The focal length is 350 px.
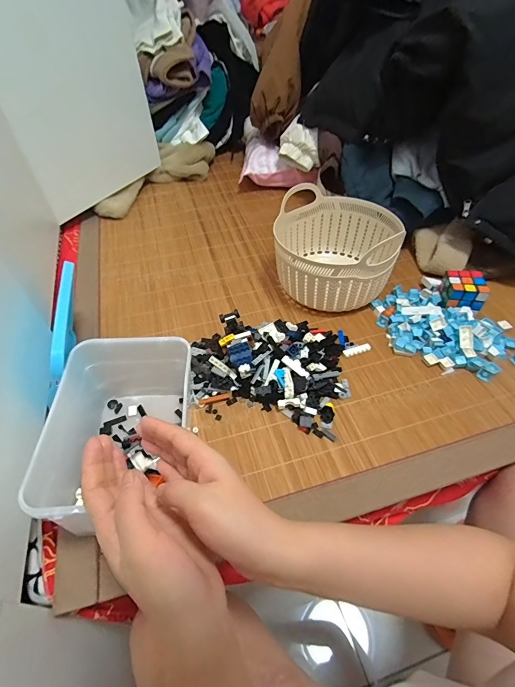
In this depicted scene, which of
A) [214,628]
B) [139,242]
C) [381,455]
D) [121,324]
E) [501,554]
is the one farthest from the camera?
[139,242]

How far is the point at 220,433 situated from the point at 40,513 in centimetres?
23.2

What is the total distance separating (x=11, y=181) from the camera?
2.285 feet

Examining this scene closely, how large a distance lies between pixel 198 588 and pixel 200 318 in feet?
1.56

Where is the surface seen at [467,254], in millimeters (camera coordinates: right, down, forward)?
(411, -175, 692)

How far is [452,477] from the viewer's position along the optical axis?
17.91 inches

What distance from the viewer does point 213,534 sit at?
0.797ft

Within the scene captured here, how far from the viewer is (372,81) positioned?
68.4 cm

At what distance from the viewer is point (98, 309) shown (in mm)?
666

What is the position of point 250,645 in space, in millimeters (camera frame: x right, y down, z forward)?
(-8, 335, 391)

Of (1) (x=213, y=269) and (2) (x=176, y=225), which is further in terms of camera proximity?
(2) (x=176, y=225)

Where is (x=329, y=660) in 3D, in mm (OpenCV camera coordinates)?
(139, 612, 683)

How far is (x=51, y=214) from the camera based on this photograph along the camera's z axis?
781mm

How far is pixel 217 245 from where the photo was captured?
0.81m

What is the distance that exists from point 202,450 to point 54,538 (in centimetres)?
26.9

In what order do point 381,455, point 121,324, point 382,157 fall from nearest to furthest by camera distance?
point 381,455
point 121,324
point 382,157

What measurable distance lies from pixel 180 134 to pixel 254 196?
29.6 cm

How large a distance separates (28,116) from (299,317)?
635 millimetres

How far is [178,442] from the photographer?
0.970 ft

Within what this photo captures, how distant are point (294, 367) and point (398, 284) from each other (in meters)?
0.31

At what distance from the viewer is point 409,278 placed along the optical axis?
710 mm

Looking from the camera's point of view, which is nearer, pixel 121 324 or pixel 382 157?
pixel 121 324

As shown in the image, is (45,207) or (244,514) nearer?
(244,514)
